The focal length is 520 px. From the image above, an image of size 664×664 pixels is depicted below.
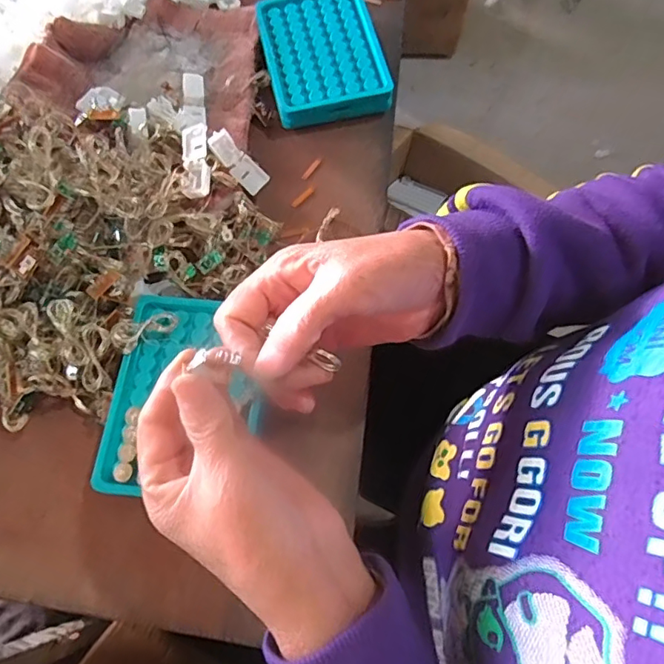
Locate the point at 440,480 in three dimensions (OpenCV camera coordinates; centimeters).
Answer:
(7.0, 9.7, 35.6)

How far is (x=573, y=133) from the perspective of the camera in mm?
1404

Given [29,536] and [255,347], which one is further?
[29,536]

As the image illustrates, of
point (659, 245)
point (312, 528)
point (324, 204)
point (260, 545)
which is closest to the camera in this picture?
point (260, 545)

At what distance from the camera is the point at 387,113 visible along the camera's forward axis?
0.45 metres

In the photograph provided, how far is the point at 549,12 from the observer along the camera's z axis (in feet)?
5.05

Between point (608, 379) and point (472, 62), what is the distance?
1.43 meters

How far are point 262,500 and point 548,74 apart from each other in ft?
5.07

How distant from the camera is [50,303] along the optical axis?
32.5 cm

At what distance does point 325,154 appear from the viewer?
0.44m

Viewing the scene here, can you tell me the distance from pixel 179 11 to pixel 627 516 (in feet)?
1.75

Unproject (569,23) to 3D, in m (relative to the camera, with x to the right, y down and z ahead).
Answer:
(0.689, -0.909, 1.539)

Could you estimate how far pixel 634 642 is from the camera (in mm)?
184

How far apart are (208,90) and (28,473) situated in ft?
1.12

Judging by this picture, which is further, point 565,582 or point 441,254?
point 441,254

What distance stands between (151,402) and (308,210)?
0.24 meters

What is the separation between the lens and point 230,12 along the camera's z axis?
1.600ft

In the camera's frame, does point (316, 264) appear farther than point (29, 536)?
No

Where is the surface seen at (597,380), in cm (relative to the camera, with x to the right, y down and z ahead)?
(11.8, 2.1, 24.5)

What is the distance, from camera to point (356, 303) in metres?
0.23

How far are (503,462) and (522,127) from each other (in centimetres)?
132.7

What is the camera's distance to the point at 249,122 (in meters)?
0.43

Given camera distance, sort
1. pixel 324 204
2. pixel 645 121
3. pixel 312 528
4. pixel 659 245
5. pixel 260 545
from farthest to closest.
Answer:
pixel 645 121 → pixel 324 204 → pixel 659 245 → pixel 312 528 → pixel 260 545
